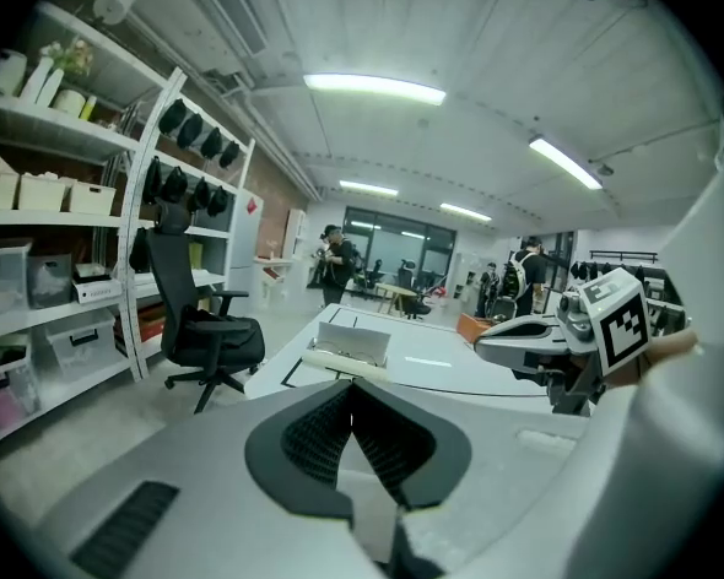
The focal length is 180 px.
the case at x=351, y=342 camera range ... 0.41m
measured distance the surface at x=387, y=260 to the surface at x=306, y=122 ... 3.59m
